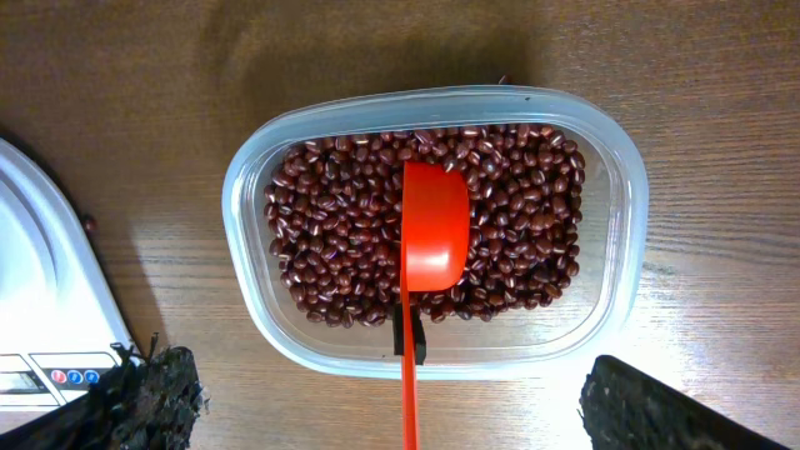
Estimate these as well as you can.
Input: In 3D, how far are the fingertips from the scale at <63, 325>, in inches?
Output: 11.1
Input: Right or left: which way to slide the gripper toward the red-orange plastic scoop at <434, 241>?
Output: right
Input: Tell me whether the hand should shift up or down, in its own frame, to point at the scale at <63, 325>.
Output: down
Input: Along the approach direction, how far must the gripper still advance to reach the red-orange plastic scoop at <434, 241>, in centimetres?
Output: 7.7
